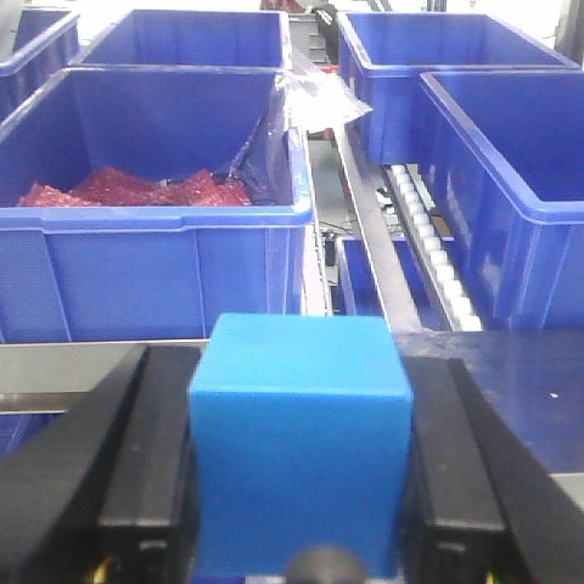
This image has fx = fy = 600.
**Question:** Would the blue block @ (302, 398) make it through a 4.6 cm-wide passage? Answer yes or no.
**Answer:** yes

